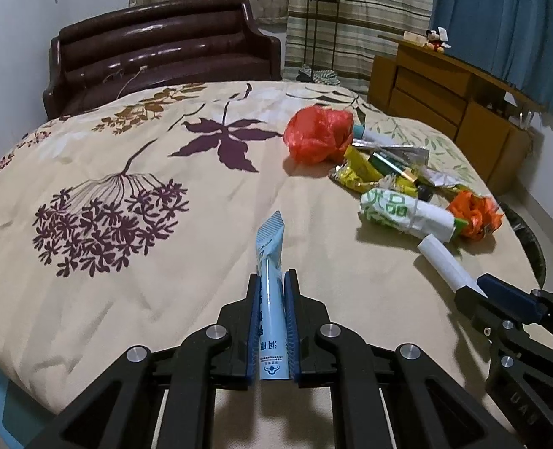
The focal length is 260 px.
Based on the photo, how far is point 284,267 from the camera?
16.2 centimetres

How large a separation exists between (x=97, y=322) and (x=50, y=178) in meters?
0.218

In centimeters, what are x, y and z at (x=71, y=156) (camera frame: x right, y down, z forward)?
(-26.7, -8.8, 25.2)

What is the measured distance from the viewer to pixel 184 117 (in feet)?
1.033

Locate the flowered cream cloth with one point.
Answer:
(121, 272)

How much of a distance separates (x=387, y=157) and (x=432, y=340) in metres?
0.167

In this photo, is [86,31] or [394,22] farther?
[394,22]

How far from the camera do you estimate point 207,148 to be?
257 mm

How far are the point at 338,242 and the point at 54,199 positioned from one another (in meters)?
0.274

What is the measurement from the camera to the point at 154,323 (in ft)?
0.424

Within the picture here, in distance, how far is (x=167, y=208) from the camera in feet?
0.633

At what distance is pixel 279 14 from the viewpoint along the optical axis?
197.0 cm

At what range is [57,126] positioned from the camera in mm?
331

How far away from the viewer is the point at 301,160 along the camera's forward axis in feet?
0.765

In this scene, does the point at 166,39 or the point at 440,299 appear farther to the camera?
the point at 166,39

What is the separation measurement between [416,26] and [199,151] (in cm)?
253.3

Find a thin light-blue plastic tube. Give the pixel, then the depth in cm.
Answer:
(269, 259), 12.1 cm

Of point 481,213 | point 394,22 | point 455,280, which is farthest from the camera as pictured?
point 394,22

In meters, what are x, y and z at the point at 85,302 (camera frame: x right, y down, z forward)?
(-0.125, 0.052, 0.130)
